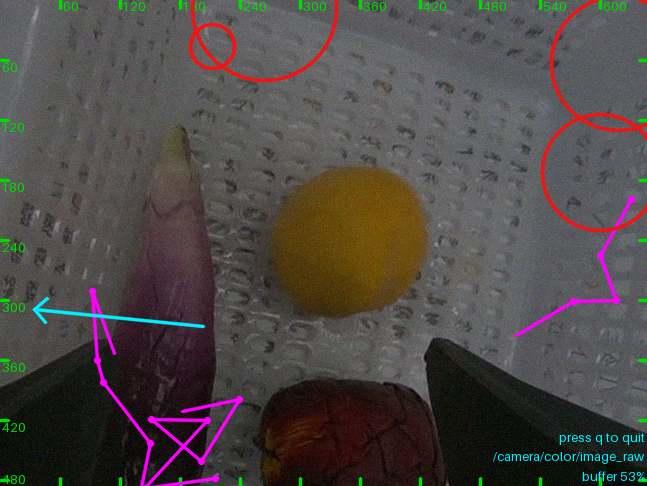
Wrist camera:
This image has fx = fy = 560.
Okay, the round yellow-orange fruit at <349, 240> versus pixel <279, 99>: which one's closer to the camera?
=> round yellow-orange fruit at <349, 240>
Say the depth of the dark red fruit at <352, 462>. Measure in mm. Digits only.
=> 184
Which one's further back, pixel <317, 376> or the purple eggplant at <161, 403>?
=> pixel <317, 376>
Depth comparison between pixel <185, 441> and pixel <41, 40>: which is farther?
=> pixel <185, 441>
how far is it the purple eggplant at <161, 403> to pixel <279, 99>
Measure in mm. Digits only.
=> 150
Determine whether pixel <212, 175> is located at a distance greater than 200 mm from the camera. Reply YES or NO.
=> YES.
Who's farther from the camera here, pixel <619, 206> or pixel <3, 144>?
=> pixel <619, 206>
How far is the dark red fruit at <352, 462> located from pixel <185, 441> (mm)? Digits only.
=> 58
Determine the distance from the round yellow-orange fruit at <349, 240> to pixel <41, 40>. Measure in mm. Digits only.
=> 117
